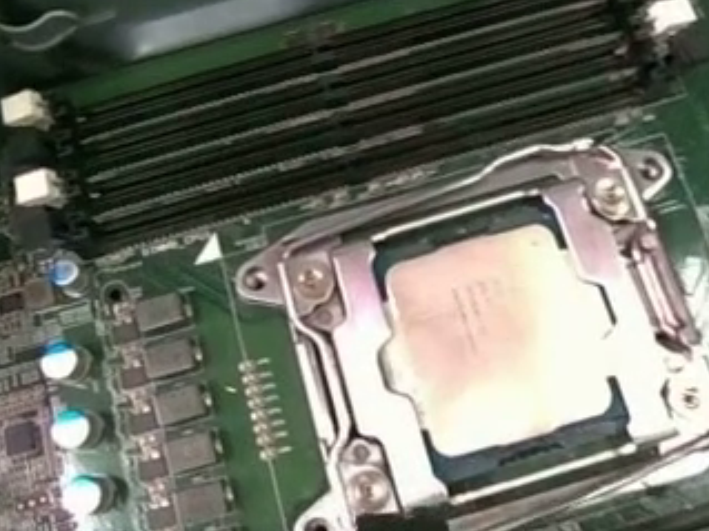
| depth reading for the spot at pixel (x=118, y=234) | 20.3 cm. |
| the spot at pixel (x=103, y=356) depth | 19.9 cm. |
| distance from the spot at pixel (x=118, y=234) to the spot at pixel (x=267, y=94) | 4.8 cm. |
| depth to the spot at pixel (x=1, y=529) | 19.1 cm. |
